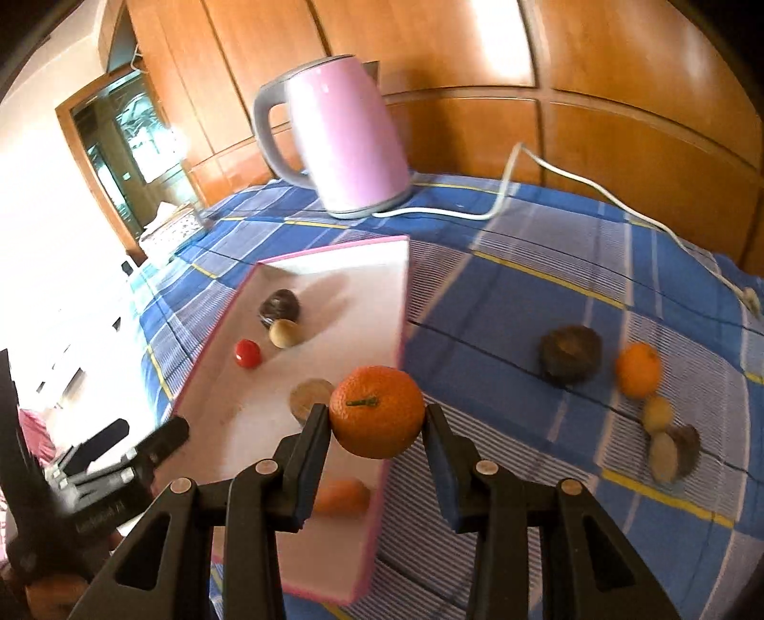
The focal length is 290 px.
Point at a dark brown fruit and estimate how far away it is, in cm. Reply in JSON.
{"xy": [569, 353], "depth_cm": 16.5}
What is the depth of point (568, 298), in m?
0.222
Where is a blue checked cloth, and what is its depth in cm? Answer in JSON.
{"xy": [525, 296], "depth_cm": 23.5}
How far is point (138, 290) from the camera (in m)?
0.558
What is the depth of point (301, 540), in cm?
14.3
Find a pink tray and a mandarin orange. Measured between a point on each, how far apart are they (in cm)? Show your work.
Pink tray: at (228, 310), depth ≈ 28.5 cm
Mandarin orange: at (376, 410), depth ≈ 10.4 cm
Difference across the image ≈ 16.5 cm
Depth difference = 28.5 − 10.4 = 18.1 cm
Distance = √(difference across the image² + depth difference²) = √(16.5² + 18.1²) = 24.5 cm
